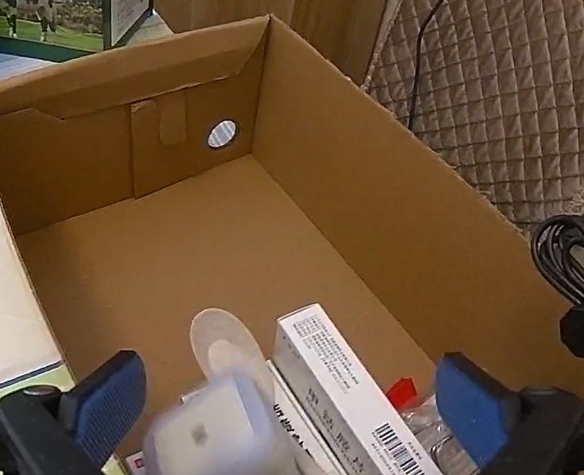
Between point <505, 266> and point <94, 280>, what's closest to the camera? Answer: point <505, 266>
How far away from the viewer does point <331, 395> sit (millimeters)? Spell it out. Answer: two hundred seventy-two millimetres
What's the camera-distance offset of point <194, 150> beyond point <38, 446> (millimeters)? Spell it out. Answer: three hundred fifty-four millimetres
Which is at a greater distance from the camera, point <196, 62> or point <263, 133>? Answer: point <263, 133>
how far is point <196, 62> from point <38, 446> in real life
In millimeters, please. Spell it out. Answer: three hundred twenty-six millimetres
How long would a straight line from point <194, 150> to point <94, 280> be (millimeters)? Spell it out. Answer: one hundred twenty-four millimetres
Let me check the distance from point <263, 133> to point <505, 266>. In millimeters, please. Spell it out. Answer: two hundred twenty-nine millimetres
